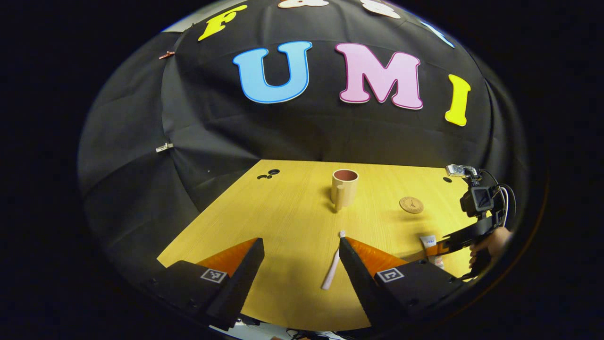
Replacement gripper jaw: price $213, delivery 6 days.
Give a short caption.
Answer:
A gripper reaches over a wooden table with a cup on it, in front of a black cloth with colorful letters.
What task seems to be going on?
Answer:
Grippers seem to be set up to handle the small items on a table, such as a cup.
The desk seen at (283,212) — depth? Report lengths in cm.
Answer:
42.5
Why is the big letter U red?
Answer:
The letter U isn't red; it is light blue.
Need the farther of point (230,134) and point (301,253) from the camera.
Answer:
point (230,134)
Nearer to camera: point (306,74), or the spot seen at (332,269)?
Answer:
spot seen at (332,269)
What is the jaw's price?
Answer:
$213
